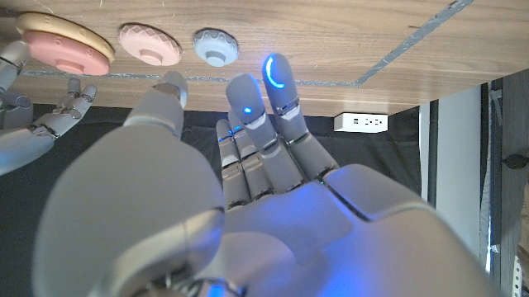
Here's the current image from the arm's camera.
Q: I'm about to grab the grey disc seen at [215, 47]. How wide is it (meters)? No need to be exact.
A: 0.06 m.
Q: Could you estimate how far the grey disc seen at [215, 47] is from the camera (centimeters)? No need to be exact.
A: 24 cm.
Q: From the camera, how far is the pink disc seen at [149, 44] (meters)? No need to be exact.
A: 0.24 m.
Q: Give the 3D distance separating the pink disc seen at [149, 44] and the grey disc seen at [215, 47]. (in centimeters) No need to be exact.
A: 9 cm.
